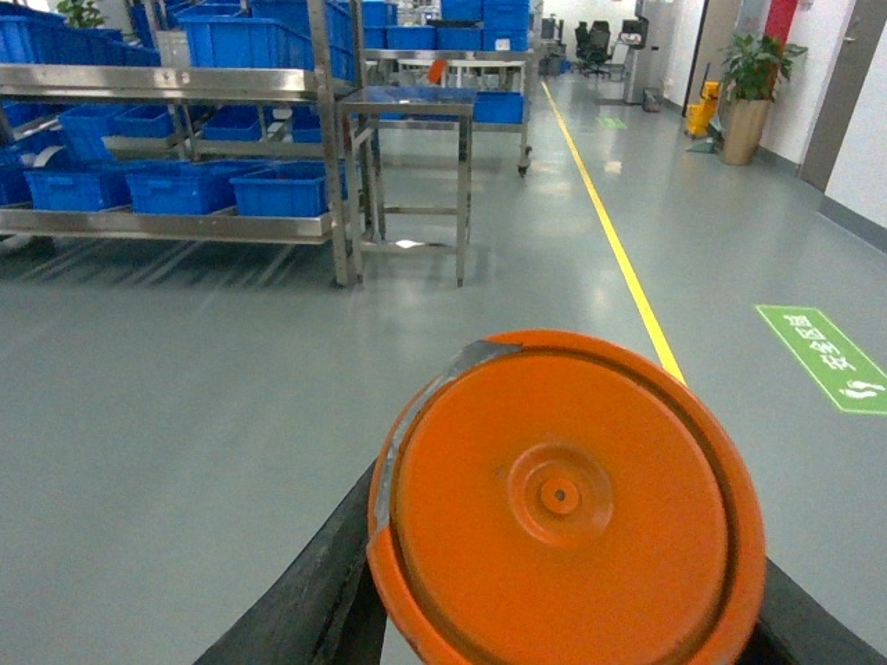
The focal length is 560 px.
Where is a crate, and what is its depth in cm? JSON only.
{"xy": [168, 187], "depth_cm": 226.3}
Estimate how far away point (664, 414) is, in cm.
6.7
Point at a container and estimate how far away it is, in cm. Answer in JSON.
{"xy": [564, 509], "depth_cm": 6.7}
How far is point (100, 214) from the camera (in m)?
2.27
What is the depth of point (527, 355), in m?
0.07
